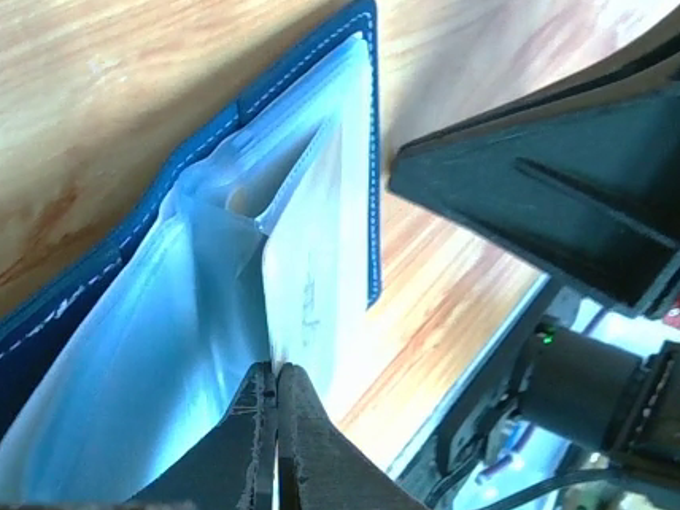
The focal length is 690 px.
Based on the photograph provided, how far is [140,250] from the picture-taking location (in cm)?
13.5

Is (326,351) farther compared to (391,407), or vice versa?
(391,407)

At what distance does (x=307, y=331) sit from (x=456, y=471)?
24.1 centimetres

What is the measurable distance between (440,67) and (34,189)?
0.494ft

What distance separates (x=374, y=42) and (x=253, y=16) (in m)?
0.046

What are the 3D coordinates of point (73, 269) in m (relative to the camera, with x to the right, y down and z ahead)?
(-0.050, 0.003, 0.126)

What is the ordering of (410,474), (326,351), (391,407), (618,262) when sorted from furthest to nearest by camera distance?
(410,474), (391,407), (618,262), (326,351)

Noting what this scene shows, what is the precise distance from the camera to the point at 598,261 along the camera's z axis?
0.680 ft

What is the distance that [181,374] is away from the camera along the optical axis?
0.499 feet

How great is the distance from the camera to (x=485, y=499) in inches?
17.73

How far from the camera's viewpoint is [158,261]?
0.139 m

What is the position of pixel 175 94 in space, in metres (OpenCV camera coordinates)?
(-0.033, -0.032, 0.137)

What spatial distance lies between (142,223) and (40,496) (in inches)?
2.24

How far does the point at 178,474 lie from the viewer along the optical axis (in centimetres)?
8.3

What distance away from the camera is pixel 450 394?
35.7cm

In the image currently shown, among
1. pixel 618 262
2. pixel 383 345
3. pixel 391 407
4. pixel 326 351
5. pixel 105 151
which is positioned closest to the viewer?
pixel 105 151

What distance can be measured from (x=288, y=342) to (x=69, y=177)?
60 mm

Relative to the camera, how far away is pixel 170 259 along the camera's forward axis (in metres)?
0.141

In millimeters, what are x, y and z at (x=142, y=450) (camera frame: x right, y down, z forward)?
(-44, 43, 146)

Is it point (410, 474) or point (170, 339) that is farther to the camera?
point (410, 474)

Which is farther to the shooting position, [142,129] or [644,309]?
[644,309]

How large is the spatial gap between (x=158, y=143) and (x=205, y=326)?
4.2 cm

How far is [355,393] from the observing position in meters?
0.260
